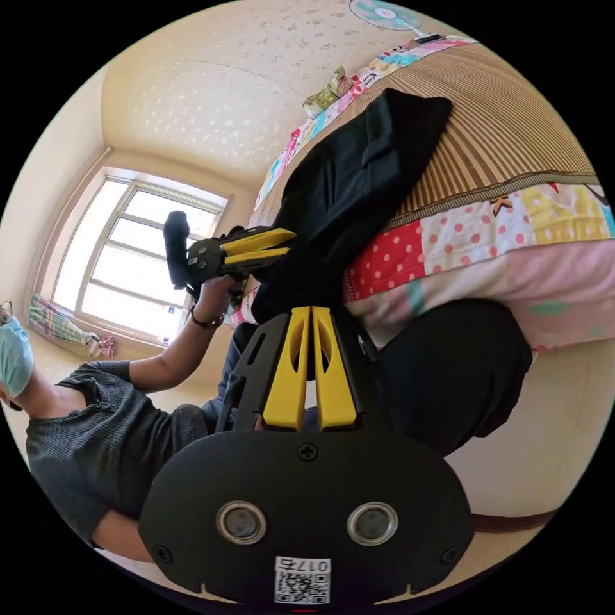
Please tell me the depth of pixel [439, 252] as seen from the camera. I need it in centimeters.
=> roughly 11.9 centimeters
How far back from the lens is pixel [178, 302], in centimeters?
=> roughly 147.6 centimeters
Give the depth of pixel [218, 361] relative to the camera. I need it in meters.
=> roughly 1.534 meters
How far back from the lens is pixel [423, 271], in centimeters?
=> roughly 13.5 centimeters
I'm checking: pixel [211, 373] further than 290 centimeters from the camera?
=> no
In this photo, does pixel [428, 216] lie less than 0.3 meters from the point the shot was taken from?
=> yes
